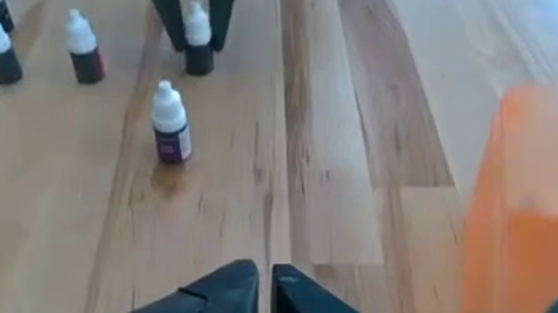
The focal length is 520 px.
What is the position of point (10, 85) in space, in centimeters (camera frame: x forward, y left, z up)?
(33.3, 18.1, 4.8)

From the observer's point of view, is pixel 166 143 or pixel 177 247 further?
pixel 166 143

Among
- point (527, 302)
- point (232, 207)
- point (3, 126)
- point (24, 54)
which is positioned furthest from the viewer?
point (24, 54)

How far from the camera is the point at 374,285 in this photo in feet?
0.788

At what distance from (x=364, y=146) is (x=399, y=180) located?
0.030 m

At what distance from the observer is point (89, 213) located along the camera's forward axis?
26.0 cm

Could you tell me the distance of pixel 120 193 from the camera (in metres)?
0.271

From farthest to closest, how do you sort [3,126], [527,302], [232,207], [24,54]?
[24,54] → [3,126] → [232,207] → [527,302]

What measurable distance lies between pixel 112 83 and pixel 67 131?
2.00 inches

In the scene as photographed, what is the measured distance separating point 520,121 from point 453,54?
0.465ft

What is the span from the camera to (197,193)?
27.4 centimetres

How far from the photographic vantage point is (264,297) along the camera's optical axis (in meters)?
0.233

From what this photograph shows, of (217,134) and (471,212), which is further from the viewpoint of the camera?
(217,134)

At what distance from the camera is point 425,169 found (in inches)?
11.60

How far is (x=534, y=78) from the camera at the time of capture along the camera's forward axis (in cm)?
35.8

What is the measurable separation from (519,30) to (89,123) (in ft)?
1.005

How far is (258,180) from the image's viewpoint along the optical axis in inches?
11.12

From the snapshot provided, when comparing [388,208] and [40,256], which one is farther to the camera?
[388,208]

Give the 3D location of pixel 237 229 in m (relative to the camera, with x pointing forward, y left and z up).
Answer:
(0.259, 0.021, -0.037)

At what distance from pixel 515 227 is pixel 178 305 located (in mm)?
226

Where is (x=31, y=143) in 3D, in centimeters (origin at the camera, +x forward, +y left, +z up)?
(29.5, 14.8, 0.8)

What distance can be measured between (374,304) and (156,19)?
0.273 meters

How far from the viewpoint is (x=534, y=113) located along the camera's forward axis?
24.3 cm
